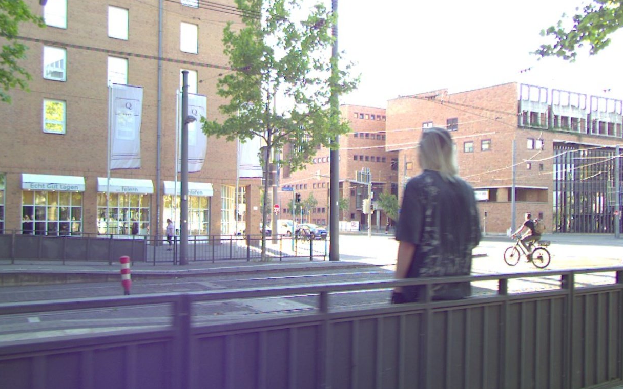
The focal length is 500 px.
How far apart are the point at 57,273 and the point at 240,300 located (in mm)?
5314

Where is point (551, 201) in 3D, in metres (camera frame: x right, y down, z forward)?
(33.93, 1.10, 76.53)

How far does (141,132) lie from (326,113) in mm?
14380

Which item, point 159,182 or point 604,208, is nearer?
point 159,182

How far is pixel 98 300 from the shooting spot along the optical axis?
351 inches

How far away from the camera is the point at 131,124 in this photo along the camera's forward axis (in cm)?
2351

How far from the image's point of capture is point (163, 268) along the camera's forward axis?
527 inches

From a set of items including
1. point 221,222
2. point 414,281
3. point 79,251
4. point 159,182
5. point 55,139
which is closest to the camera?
point 414,281

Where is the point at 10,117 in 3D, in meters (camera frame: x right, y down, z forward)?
(-15.53, -3.83, 24.65)

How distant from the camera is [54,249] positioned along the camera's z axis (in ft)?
47.9

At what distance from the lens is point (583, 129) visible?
268 ft

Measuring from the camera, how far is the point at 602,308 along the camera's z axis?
3.98m

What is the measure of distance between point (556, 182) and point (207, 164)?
61313 mm

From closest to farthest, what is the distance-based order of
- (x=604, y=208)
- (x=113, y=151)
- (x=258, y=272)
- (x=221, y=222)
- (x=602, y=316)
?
(x=602, y=316)
(x=258, y=272)
(x=113, y=151)
(x=221, y=222)
(x=604, y=208)

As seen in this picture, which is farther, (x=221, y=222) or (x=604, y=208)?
(x=604, y=208)

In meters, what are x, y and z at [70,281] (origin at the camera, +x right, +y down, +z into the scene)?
(-5.80, 2.01, 11.53)

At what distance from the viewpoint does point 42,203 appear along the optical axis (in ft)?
101

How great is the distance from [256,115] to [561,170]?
68.3 metres

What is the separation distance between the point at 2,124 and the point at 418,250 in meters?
27.4

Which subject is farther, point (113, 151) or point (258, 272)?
point (113, 151)

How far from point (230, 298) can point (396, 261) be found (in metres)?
7.09

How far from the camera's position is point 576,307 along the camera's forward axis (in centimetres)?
372

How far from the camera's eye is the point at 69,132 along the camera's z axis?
26.3 m
